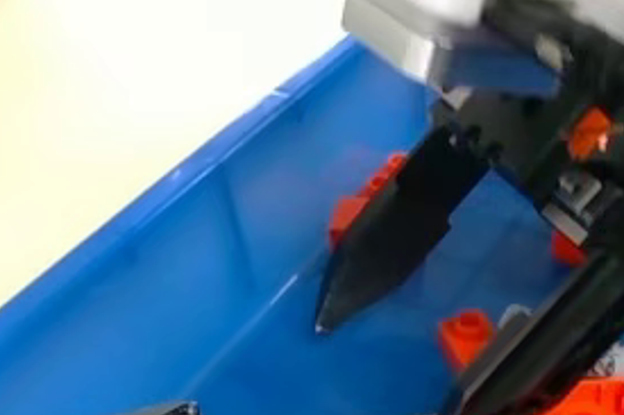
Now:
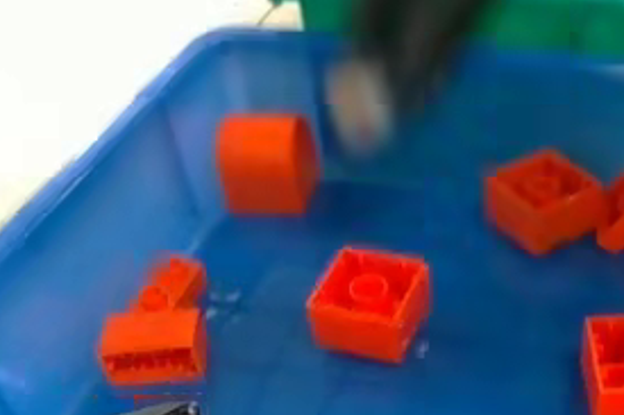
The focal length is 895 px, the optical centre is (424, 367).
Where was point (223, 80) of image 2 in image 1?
hidden
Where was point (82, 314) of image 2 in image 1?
[319, 191]
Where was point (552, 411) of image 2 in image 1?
out of view
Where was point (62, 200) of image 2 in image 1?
[322, 80]
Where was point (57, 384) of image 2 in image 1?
[288, 251]
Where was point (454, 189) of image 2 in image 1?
out of view
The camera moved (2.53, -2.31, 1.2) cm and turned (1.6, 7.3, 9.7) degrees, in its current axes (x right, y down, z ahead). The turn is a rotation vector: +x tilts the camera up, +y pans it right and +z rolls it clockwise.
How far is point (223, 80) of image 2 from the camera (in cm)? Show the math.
Match in image 1: hidden, so can't triangulate
Depth ≈ 33.6 cm
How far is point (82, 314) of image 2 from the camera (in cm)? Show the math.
Match in image 1: (319, 191)
Lens distortion: small
With the camera's turn undone = (319, 191) rotated by (-1.6, -7.3, -9.7) degrees = (175, 243)
Disparity in x = 175 - 82 = 93 px
Pixels from centre = 175 - 424 = -249 px
Depth = (focal length × move right - pixels from centre × move ahead) / disparity = (895 × 2.53 - (-249) × 1.2) / 93 = (2264.35 - (-298.8)) / 93 = 2563.15 / 93 = 27.6 cm
